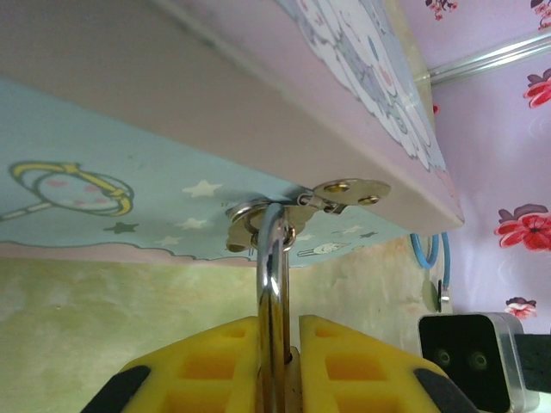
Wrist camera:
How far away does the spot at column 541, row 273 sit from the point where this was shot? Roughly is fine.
Approx. 57 cm
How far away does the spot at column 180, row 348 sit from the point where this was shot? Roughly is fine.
Approx. 7 cm
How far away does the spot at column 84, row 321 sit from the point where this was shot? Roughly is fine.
Approx. 11 cm
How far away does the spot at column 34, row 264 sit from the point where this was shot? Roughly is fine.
Approx. 10 cm
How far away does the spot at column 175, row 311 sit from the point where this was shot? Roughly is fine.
Approx. 13 cm
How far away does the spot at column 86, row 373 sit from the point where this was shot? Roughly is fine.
Approx. 10 cm
